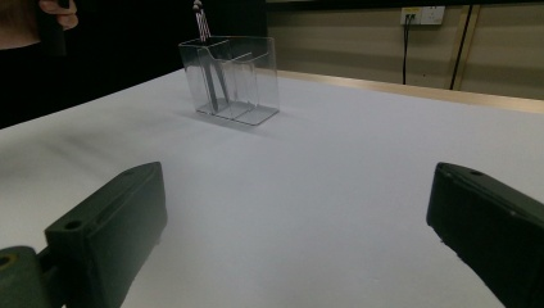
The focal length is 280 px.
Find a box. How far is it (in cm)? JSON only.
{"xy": [234, 77], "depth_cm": 34.5}
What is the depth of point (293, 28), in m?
1.611
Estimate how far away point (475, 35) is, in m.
1.174
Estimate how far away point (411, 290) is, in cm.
16.1
